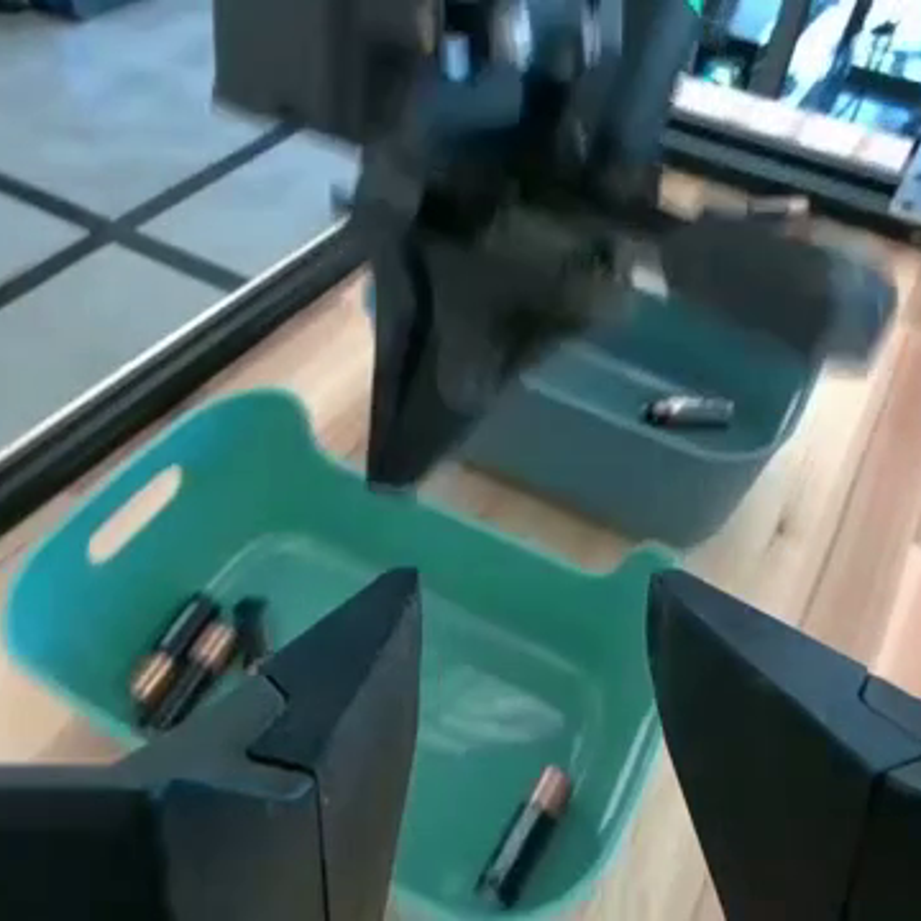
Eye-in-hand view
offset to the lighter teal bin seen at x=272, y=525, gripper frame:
Left by 9.7 cm, down by 9.5 cm, forward by 24.2 cm
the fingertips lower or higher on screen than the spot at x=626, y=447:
Lower
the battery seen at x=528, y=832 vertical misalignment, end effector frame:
Down by 16.0 cm
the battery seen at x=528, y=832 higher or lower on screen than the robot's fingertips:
Lower
